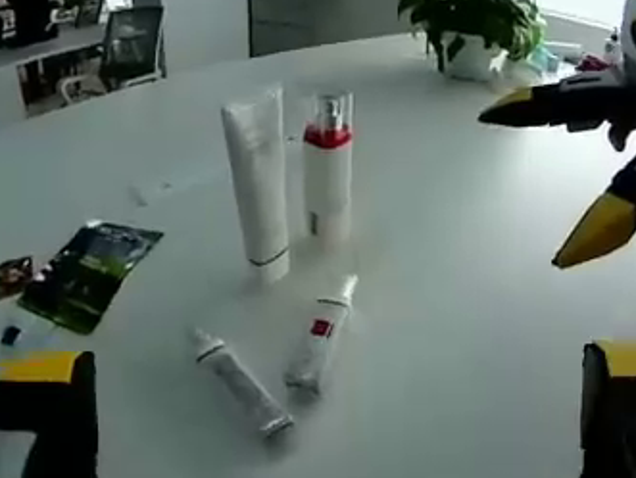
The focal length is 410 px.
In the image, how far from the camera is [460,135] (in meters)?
0.665

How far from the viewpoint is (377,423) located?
0.267 meters

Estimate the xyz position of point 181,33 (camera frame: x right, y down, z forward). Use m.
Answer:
(-1.016, -1.436, 2.536)

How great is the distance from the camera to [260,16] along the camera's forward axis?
3.548 meters

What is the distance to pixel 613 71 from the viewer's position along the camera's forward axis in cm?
21.9

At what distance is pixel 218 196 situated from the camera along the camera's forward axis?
1.675 feet

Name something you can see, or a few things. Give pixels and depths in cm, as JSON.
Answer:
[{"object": "round white table", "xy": [490, 263], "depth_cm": 39.7}, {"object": "white tube", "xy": [254, 181], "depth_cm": 31.2}, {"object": "plain small tube", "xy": [241, 382], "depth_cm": 26.9}, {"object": "potted plant", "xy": [471, 14], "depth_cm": 84.4}, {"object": "dark green leaflet", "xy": [91, 273], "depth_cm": 38.4}, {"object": "white pump bottle", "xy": [327, 167], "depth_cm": 37.0}]

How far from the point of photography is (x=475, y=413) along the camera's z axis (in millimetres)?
266

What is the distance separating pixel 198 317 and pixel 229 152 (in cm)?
15.2

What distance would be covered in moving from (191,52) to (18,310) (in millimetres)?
2817

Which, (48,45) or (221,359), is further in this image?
(48,45)

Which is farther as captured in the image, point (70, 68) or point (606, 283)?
point (70, 68)

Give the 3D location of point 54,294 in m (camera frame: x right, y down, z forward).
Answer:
(-0.272, 0.070, 0.356)

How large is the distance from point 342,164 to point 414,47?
1.169m

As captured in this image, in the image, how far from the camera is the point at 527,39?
2.770ft

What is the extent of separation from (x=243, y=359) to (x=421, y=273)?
190mm

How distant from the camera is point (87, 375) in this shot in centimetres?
10.1
